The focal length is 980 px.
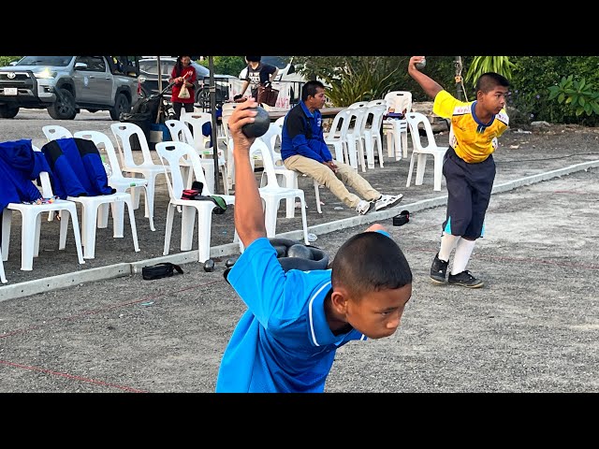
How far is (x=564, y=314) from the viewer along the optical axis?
23.0 ft

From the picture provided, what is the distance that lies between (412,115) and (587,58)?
26.0 ft

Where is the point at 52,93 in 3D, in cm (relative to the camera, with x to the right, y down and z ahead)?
(-587, -313, 2334)

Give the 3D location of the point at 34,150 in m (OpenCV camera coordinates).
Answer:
(-2.37, -0.66, 8.75)

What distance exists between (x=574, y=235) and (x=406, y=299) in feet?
26.2

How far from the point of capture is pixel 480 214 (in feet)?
25.9

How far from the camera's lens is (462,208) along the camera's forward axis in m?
7.73

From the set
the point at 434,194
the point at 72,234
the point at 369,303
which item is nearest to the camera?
the point at 369,303

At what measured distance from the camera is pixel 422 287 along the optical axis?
7.92m

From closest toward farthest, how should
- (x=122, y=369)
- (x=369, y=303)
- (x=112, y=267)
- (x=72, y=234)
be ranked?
(x=369, y=303) < (x=122, y=369) < (x=112, y=267) < (x=72, y=234)

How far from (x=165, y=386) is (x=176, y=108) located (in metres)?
12.9

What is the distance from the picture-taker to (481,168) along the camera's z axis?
7.80 metres

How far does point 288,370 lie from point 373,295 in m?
0.47

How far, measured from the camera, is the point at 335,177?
1119 cm

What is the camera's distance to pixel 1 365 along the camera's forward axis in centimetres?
584

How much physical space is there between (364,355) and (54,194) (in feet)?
13.1

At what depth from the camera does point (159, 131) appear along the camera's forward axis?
51.6 feet

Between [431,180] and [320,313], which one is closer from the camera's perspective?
[320,313]

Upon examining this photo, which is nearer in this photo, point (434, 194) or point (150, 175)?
point (150, 175)

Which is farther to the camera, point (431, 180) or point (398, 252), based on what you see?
point (431, 180)

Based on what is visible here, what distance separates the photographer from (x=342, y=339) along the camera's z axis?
2.70m

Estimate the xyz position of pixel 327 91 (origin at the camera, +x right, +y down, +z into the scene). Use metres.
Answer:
(0.63, -3.06, 22.48)

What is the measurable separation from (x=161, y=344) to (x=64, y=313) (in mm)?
1139
